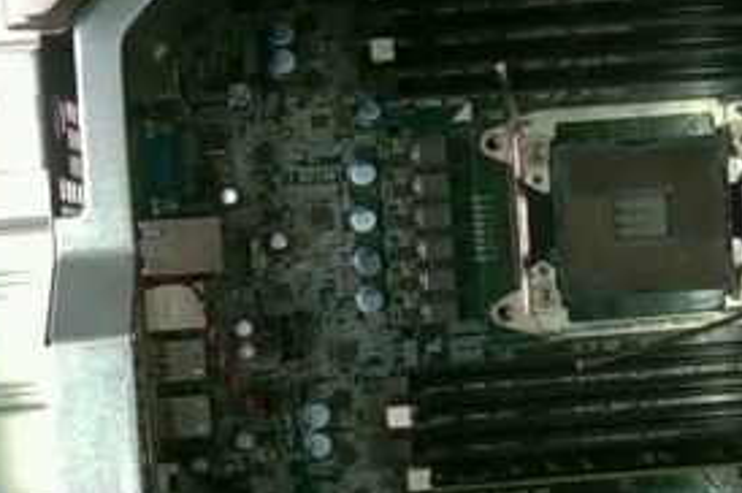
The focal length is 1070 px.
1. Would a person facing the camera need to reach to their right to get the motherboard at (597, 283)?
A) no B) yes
A) no
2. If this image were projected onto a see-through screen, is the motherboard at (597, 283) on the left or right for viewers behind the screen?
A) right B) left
B) left
